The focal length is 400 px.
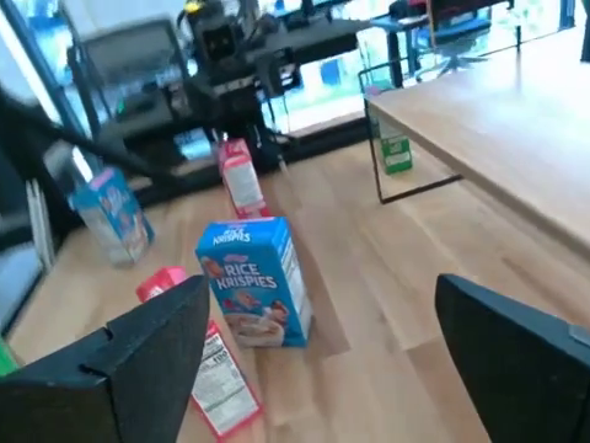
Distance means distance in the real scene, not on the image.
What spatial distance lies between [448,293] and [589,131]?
0.275 m

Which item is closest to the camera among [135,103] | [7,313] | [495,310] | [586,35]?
[495,310]

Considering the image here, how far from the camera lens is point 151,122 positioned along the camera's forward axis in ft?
3.505

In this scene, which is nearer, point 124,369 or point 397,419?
point 124,369

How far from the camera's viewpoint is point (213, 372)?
0.281 meters

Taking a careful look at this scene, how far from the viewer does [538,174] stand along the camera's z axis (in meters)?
0.262

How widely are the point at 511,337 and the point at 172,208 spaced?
2.279 feet

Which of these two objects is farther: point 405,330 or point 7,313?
point 7,313

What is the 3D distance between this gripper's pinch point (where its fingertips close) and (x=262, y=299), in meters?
0.252

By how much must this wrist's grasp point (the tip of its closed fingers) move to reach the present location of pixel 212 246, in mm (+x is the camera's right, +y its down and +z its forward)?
(-79, 2, 225)

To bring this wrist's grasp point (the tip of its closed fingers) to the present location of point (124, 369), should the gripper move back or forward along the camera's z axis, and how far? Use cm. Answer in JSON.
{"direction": "back", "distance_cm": 4.6}

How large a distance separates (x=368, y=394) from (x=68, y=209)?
644 mm

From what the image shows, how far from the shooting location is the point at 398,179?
0.603 meters

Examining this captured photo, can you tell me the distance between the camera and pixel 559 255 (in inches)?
15.60

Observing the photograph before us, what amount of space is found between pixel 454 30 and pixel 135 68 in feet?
7.595

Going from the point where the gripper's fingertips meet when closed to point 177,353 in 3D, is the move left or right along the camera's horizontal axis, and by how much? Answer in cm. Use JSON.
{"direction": "left", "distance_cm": 3.4}

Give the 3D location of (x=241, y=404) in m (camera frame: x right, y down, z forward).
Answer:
(-0.042, 0.144, 0.311)

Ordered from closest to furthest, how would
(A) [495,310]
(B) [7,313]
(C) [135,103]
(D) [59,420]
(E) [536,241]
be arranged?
(D) [59,420]
(A) [495,310]
(E) [536,241]
(B) [7,313]
(C) [135,103]

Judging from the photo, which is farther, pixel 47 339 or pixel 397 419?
pixel 47 339

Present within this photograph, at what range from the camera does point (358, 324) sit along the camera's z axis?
1.266 ft

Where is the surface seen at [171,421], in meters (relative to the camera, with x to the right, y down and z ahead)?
(-0.026, 0.042, 0.082)

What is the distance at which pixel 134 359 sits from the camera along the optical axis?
6.6cm

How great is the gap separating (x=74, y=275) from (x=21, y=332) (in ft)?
0.378

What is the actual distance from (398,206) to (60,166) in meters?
0.589

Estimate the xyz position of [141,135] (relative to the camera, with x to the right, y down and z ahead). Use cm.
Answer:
(-40.6, -22.6, 104.8)

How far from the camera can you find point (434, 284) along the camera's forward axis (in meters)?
0.406

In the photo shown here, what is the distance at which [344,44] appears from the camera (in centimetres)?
106.7
